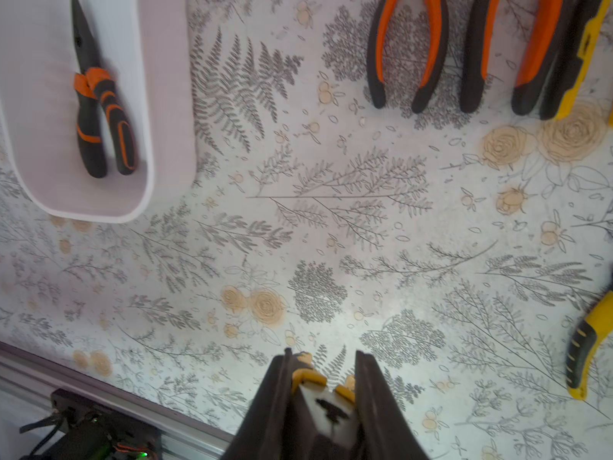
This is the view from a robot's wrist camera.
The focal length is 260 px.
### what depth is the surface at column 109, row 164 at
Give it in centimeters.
30.3 centimeters

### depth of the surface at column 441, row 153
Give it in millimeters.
197 millimeters

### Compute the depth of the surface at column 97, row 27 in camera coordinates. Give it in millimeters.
272 millimeters

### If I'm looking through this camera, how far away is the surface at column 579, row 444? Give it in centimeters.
21.2 centimeters

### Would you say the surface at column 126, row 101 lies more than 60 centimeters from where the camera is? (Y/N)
N

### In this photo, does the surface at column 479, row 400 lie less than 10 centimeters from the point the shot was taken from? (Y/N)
N

